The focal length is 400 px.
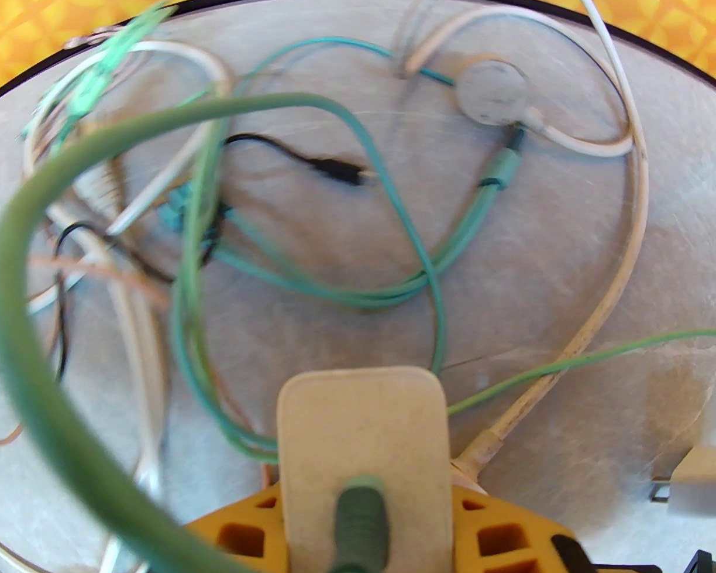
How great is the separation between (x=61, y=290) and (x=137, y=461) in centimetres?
9.5

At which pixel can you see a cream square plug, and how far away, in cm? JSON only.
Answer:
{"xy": [363, 438], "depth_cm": 6.6}

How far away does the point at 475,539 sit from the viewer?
6.0cm

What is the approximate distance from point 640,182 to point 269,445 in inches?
9.38

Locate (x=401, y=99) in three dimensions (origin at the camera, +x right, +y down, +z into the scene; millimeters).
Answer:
(22, -95, 182)

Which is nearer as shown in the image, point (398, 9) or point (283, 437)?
point (283, 437)

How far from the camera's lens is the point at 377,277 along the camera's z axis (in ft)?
0.531

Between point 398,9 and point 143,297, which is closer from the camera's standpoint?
point 143,297

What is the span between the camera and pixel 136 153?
0.174 metres

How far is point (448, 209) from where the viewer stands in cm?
16.9

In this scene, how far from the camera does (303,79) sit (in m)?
0.184

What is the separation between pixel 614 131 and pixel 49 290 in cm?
33.3

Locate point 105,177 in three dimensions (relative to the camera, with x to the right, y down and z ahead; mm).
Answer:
(-126, -56, 158)

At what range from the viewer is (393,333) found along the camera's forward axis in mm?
157

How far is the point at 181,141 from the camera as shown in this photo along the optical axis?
17.5 centimetres

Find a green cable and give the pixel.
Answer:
(360,515)

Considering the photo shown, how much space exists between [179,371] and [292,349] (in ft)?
0.167

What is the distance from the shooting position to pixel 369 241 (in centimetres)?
16.5

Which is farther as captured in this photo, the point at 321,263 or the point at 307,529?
the point at 321,263
